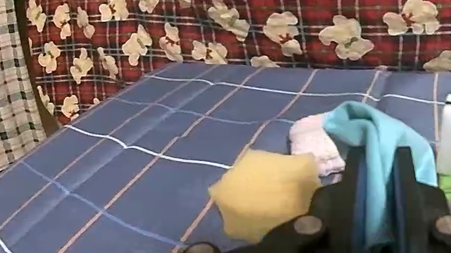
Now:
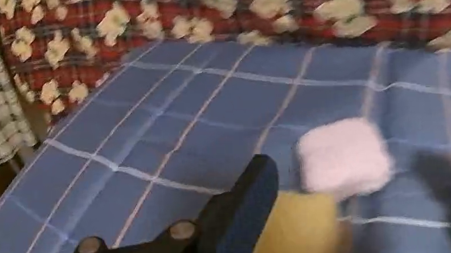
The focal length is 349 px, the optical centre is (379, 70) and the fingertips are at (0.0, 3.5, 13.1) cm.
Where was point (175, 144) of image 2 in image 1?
[183, 132]
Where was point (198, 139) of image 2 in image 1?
[204, 130]
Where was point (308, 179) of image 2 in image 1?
[296, 152]
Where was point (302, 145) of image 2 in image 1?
[294, 128]
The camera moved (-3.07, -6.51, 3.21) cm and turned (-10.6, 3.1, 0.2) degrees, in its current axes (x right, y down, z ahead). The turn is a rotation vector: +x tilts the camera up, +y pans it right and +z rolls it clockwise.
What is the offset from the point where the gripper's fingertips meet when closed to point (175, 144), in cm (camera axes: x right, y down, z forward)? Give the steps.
Match in image 1: (183, 132)
Lens distortion: significant, but it mostly cancels in the depth
With the camera's turn undone = (183, 132) rotated by (10.6, -3.1, -0.2) degrees = (161, 68)
Disparity in y = 68 - 144 = -76 px
Pixels from centre = 68 - 70 = -2 px
Depth = (focal length * move down - pixels from centre * move ahead) / disparity = (349 * (-6.51) - (-2) * 3.21) / (-76) = (-2271.99 - (-6.42)) / (-76) = -2265.57 / (-76) = 29.8 cm
Right of the camera ≈ -20.2 cm
Down from the camera ≈ 7.4 cm
From the fingertips = (right, down, depth) - fingertips = (-20.2, 7.4, 29.8) - (0.0, 3.5, 13.1) = (-20.2, 3.9, 16.7) cm
Is that point where the fingertips would close? no
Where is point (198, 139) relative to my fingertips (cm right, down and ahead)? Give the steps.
Match in image 1: (204, 130)
Lens distortion: significant, but it mostly cancels in the depth
With the camera's turn undone = (204, 130) rotated by (10.6, -3.1, -0.2) degrees = (183, 66)
Disparity in y = 66 - 139 = -73 px
Pixels from centre = 66 - 70 = -4 px
Depth = (focal length * move down - pixels from centre * move ahead) / disparity = (349 * (-6.51) - (-4) * 3.21) / (-73) = (-2271.99 - (-12.84)) / (-73) = -2259.15 / (-73) = 30.9 cm
Right of the camera ≈ -17.9 cm
Down from the camera ≈ 7.0 cm
From the fingertips = (right, down, depth) - fingertips = (-17.9, 7.0, 30.9) - (0.0, 3.5, 13.1) = (-17.9, 3.5, 17.8) cm
Is that point where the fingertips would close? no
